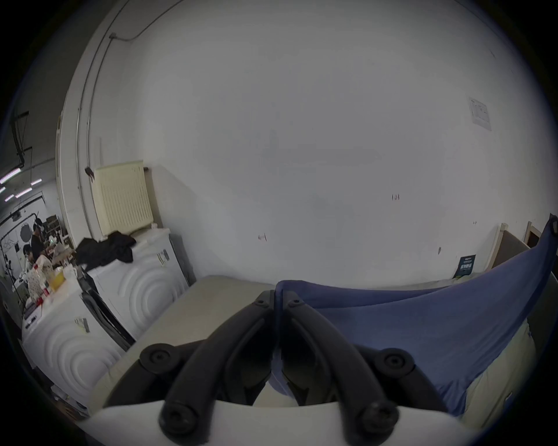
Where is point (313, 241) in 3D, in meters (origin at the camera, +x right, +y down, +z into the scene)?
(0.163, 0.086, 0.775)

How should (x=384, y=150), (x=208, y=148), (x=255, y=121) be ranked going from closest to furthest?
(x=384, y=150), (x=255, y=121), (x=208, y=148)

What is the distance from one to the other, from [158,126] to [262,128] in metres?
0.777

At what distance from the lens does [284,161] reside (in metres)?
0.681

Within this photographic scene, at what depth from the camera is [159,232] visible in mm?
840

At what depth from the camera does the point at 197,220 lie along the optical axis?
0.929 m

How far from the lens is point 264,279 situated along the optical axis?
0.940 m

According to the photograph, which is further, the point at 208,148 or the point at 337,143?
the point at 208,148

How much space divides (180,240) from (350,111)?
126.5 cm

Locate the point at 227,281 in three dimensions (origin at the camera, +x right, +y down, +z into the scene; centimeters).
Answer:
(-30.0, 34.1, 89.8)

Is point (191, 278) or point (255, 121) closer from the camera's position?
point (255, 121)

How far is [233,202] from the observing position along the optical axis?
818 millimetres

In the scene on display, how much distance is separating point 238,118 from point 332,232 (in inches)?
27.41

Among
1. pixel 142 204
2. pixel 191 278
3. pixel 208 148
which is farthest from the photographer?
pixel 191 278

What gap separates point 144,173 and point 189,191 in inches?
18.04

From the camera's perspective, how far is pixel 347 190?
0.652 meters

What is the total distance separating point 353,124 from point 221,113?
24.22 inches

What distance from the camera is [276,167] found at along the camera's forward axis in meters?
0.700

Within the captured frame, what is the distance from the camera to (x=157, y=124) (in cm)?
77.5

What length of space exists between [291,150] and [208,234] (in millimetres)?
676

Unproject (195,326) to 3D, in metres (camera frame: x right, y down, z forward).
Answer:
(-0.373, 0.459, 0.579)

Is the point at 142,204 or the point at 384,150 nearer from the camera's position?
the point at 384,150

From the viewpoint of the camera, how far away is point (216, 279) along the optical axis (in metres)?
0.919
